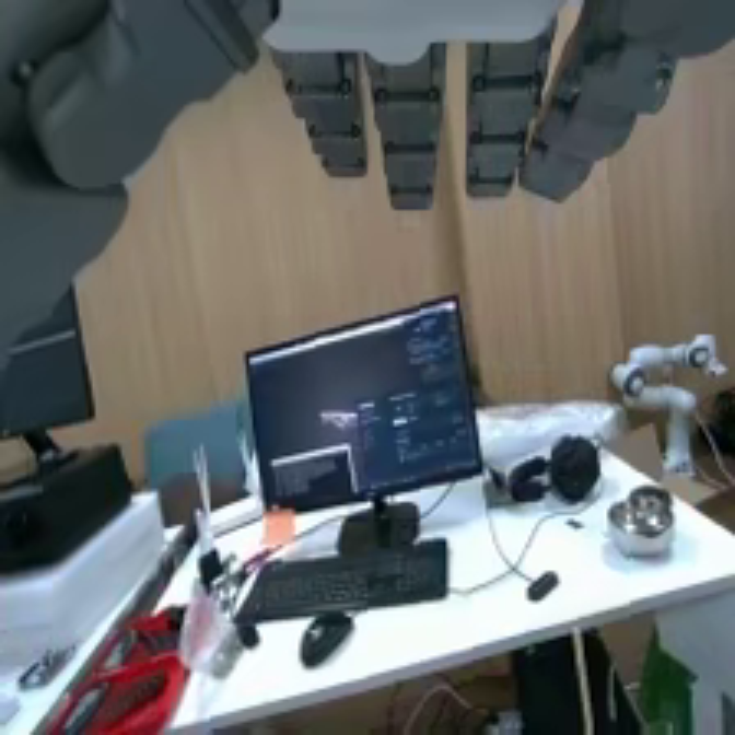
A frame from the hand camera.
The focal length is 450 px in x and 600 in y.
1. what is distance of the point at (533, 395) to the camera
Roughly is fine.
I'd estimate 2.7 meters.
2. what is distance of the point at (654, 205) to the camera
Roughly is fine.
I'd estimate 2.8 meters.
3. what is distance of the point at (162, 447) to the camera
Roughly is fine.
I'd estimate 2.8 meters.
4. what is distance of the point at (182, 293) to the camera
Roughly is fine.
I'd estimate 2.7 meters.
